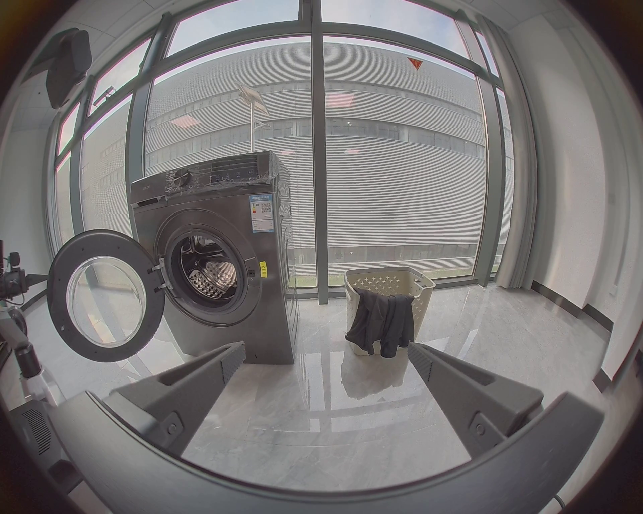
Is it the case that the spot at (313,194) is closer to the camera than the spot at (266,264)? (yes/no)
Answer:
No
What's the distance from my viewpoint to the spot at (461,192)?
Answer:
Around 112.9 cm
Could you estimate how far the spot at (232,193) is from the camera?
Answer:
Around 46.5 cm
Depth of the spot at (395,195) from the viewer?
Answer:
Around 111.9 cm
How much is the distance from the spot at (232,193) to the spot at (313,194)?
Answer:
Around 69.2 cm
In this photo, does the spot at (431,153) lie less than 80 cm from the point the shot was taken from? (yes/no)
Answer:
No
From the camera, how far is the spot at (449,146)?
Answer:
Around 100.1 cm
